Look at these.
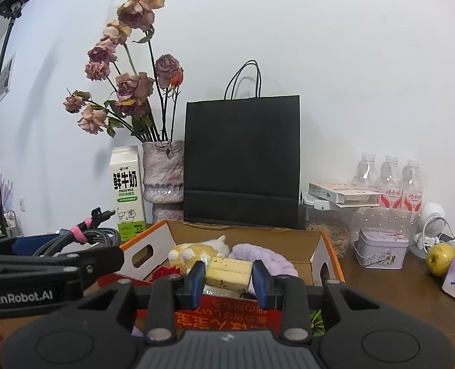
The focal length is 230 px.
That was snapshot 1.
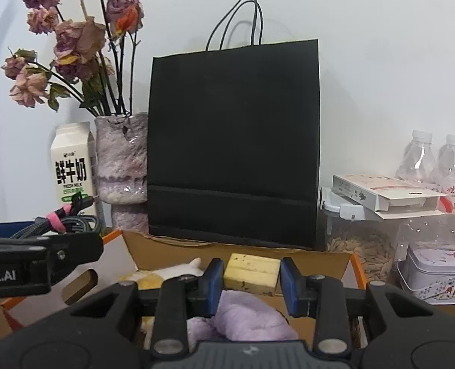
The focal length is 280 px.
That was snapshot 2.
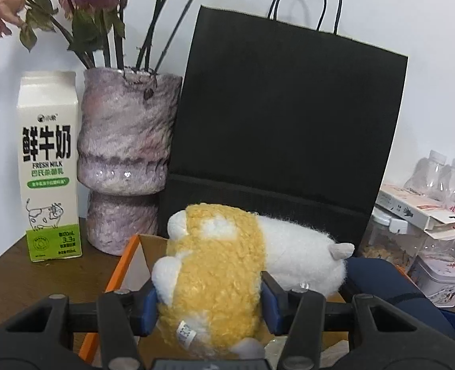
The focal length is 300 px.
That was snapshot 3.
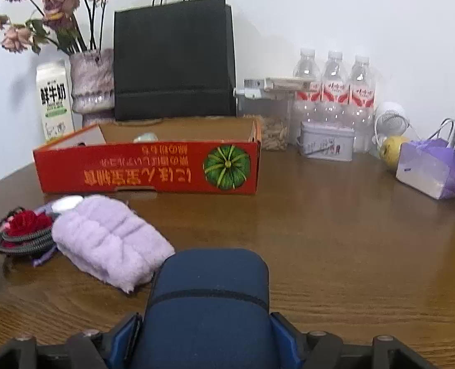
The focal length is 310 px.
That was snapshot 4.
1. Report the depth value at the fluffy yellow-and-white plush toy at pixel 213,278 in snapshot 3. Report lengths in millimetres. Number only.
127
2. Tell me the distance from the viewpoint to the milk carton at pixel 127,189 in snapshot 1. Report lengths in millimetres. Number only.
527
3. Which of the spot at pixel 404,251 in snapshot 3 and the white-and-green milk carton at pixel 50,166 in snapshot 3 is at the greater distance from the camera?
spot at pixel 404,251 in snapshot 3
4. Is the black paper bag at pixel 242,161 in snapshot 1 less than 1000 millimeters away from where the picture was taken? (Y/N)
Y.
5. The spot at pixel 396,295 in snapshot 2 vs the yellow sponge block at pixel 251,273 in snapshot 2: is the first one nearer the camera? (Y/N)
Y.
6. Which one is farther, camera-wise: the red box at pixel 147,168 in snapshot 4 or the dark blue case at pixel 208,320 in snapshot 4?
red box
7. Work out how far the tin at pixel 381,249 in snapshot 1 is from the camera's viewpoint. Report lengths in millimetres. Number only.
372
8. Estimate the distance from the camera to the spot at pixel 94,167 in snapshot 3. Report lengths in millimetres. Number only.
326
